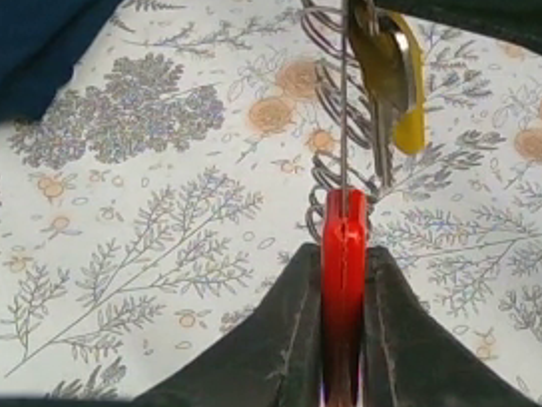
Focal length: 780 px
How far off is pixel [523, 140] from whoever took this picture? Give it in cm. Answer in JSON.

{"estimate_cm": 50.4}

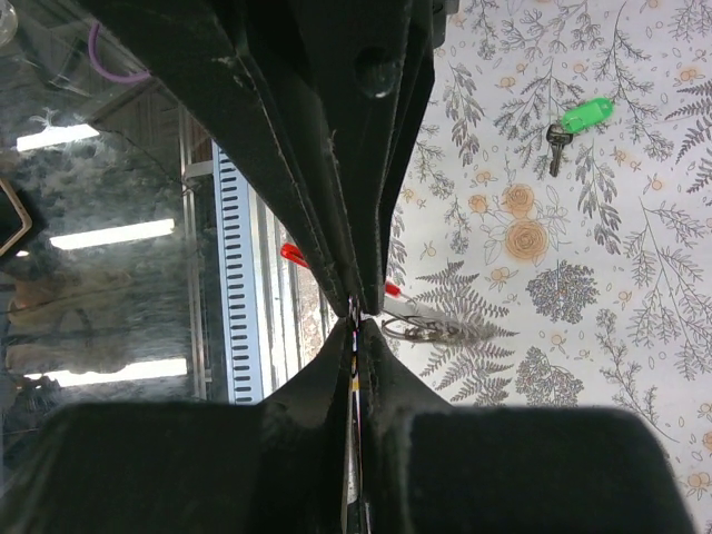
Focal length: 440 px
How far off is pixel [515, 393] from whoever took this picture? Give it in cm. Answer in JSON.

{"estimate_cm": 41.1}

